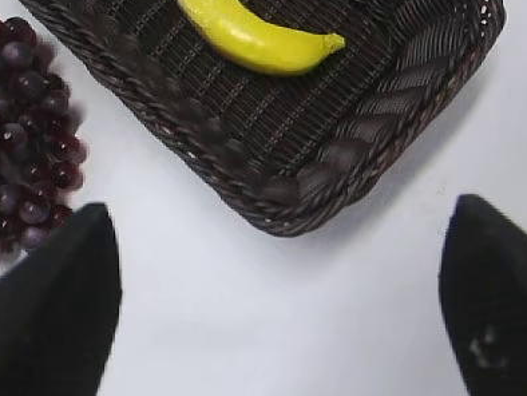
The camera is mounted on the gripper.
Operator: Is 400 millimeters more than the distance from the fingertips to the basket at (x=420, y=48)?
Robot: yes
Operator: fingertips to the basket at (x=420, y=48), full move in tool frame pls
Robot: 88 millimeters to the right / 53 millimeters down / 275 millimeters forward
